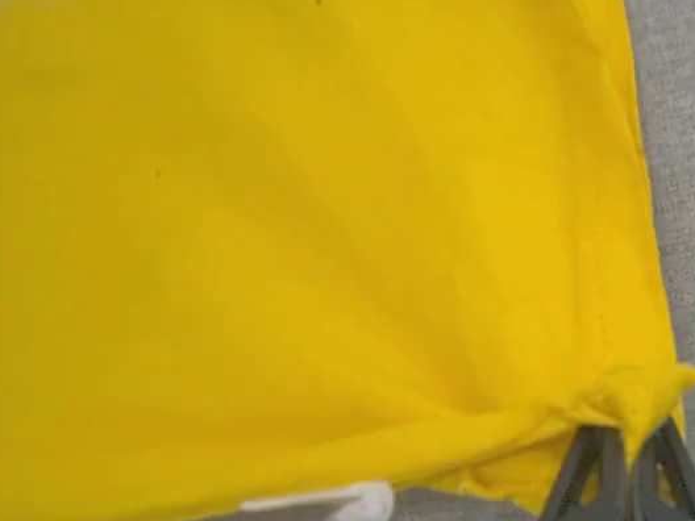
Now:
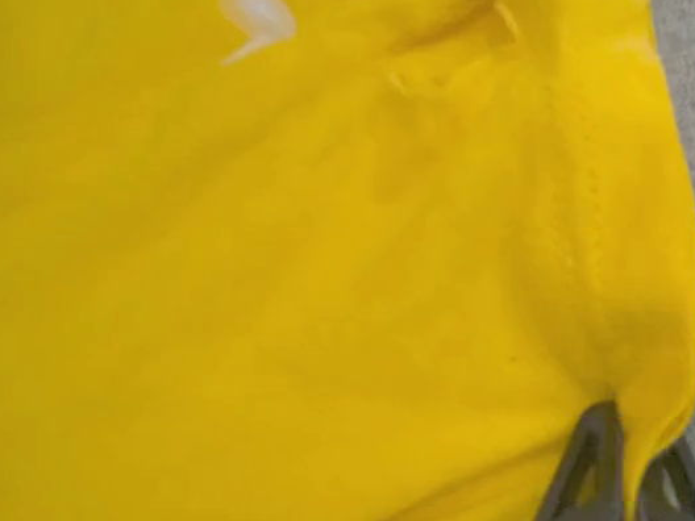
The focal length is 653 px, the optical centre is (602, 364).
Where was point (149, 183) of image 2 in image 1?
[346, 148]
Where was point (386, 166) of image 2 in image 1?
[493, 122]
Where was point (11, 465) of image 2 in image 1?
[255, 328]
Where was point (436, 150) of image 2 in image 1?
[525, 108]
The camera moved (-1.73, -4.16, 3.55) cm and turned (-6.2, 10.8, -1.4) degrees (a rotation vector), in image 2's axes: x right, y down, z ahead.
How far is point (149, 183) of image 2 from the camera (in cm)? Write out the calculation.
In image 1: (346, 148)
Lens distortion: too large to triangulate
Depth ≈ 10.0 cm
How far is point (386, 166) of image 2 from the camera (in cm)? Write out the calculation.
In image 1: (493, 122)
Lens distortion: small
Without the rotation = (493, 122) rotated by (6.2, -10.8, 1.4) degrees = (359, 18)
Parallax in y = 18 - 166 = -148 px
Pixels from centre = 18 - 364 = -346 px
Depth = (focal length × move down - pixels from centre × move ahead) / parallax = (653 × (-4.16) - (-346) × 3.55) / (-148) = (-2716.48 - (-1228.3)) / (-148) = -1488.18 / (-148) = 10.1 cm
